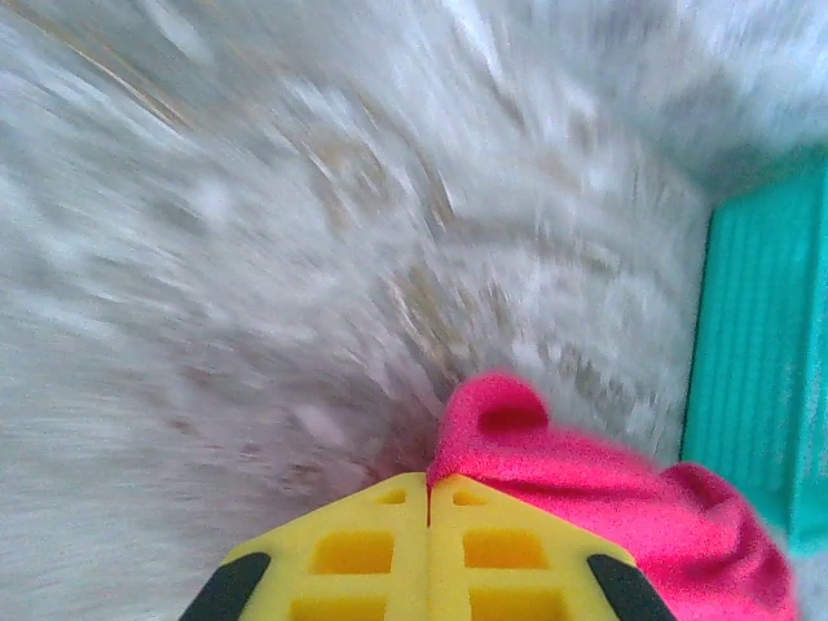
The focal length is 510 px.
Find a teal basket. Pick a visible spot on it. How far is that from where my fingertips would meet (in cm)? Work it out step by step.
Where the fingertips would meet: at (427, 502), depth ≈ 9.3 cm
Teal basket: at (757, 419), depth ≈ 43.8 cm
Forward = object depth - fingertip depth = 43.8 - 9.3 = 34.5 cm
Right of the fingertips ≈ 29.3 cm
Down from the fingertips ≈ 6.0 cm
Straight-line distance = sqrt(forward^2 + right^2 + down^2) = sqrt(34.5^2 + 29.3^2 + 6.0^2) = 45.7 cm
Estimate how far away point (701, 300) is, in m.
0.517
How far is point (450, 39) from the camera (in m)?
0.286
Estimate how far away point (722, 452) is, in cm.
46.0
